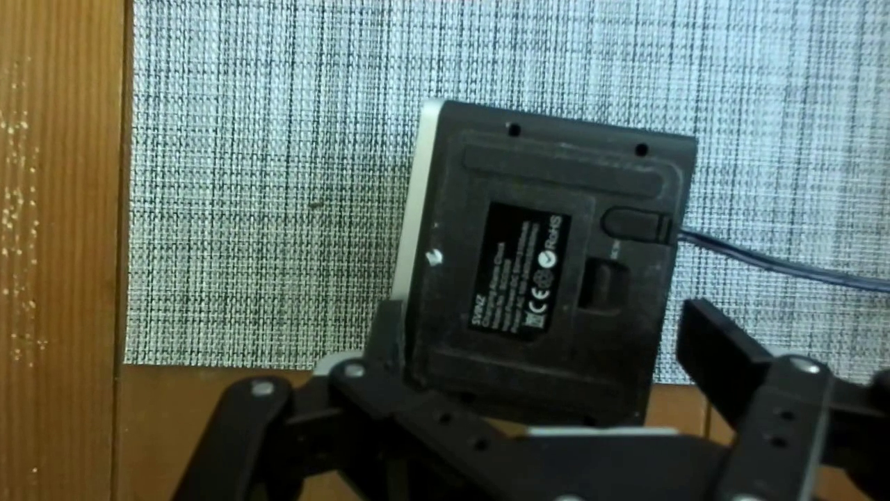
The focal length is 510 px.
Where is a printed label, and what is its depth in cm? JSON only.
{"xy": [526, 232], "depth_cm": 15.2}
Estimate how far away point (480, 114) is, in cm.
15.2
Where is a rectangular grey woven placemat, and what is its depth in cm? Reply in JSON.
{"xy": [282, 85], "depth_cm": 20.6}
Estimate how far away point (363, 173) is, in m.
0.21
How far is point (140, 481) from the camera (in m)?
0.22
